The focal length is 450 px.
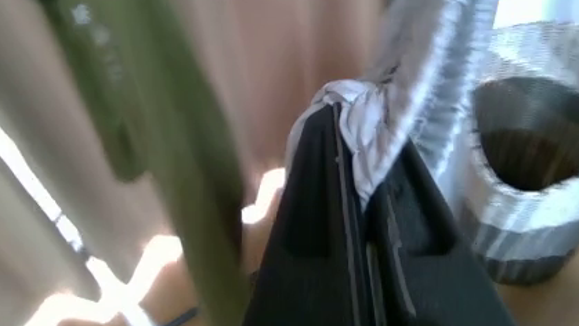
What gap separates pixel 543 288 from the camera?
1.00 metres

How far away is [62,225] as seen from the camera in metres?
0.84

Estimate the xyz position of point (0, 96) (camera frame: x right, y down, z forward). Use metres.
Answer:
(-0.406, -0.095, 0.649)

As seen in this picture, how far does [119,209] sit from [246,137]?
291 mm

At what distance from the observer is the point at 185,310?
1.05 metres

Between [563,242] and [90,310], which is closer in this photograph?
[563,242]

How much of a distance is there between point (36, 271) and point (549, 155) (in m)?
1.15

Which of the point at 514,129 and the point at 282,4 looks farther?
the point at 514,129

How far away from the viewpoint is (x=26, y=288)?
0.90m

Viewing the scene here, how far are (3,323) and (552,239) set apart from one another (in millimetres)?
1060

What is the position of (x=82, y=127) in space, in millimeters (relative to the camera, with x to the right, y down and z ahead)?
(-342, -59, 761)

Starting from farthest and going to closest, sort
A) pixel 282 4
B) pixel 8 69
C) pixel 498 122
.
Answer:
pixel 498 122, pixel 282 4, pixel 8 69

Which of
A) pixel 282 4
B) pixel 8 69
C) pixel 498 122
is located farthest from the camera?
pixel 498 122

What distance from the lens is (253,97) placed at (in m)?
0.92

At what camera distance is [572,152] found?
1.02 meters

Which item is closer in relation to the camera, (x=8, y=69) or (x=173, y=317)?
(x=8, y=69)

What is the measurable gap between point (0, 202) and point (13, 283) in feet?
0.73

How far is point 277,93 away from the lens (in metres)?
0.94

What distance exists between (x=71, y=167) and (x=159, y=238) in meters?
0.31

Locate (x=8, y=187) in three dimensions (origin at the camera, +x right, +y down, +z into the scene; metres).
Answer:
(-0.444, 0.037, 0.737)

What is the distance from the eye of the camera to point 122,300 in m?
1.05

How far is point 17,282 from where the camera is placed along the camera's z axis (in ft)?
2.90

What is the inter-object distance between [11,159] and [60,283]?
0.33 meters
